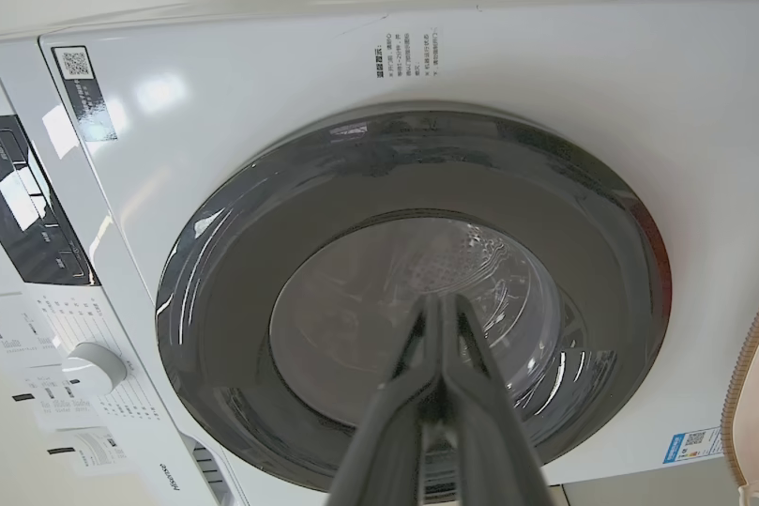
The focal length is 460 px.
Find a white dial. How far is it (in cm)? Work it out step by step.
Location: (93, 369)
Edge pixels: (73, 351), (112, 389)
Size in the image = sqrt((112 - 73)^2 + (389 - 351)^2) = 54 px
True size: about 5.6 cm
Depth = focal length * true size / size in the image = 460 * 5.6 / 54 = 47.7 cm
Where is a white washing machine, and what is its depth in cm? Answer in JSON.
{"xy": [576, 151], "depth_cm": 36.3}
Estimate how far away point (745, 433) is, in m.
0.505
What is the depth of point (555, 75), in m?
0.372
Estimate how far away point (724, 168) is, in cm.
43.4
